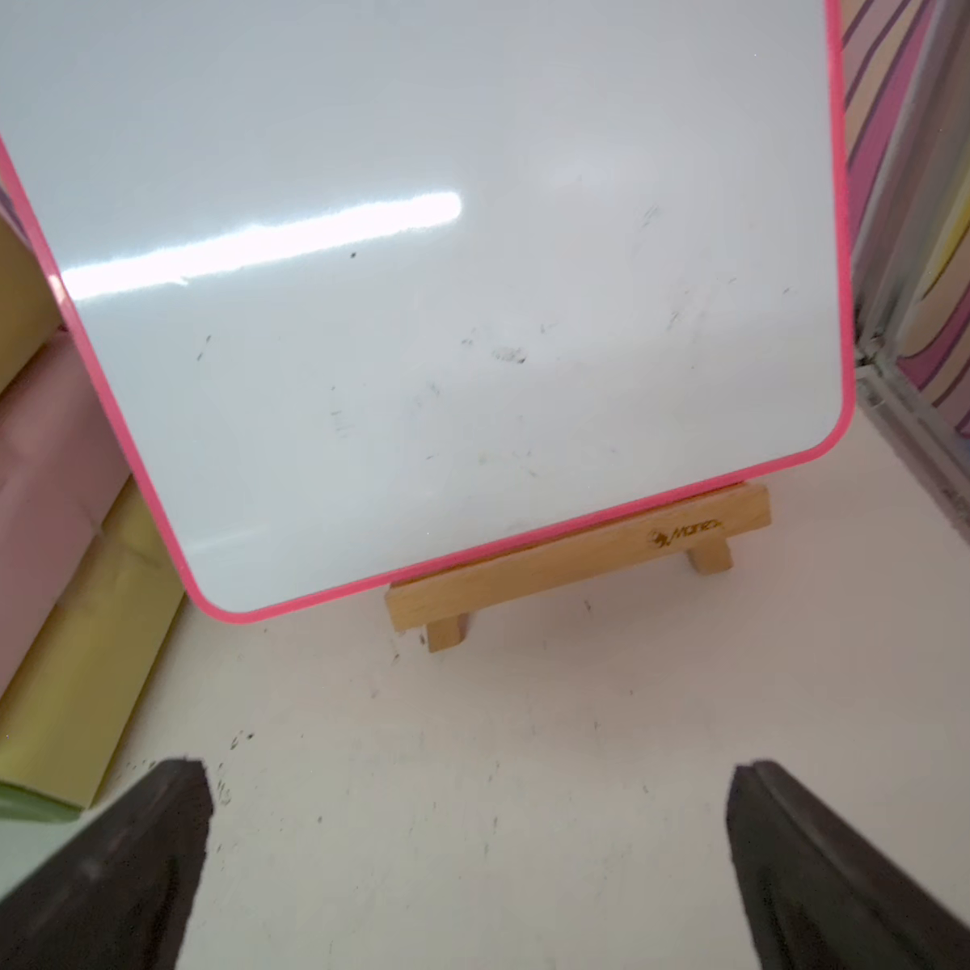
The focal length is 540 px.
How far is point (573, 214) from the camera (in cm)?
24.2
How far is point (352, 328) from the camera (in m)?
0.249
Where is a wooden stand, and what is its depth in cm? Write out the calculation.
Location: (576, 558)
Opposite edges: (393, 626), (771, 515)
Size in pixels = √((771 − 393)² + (626 − 515)²) = 394 px
Real size ≈ 19.4 cm
Depth = focal length × real size / size in pixels = 540 × 19.4 / 394 = 26.6 cm
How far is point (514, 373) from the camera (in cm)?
26.1
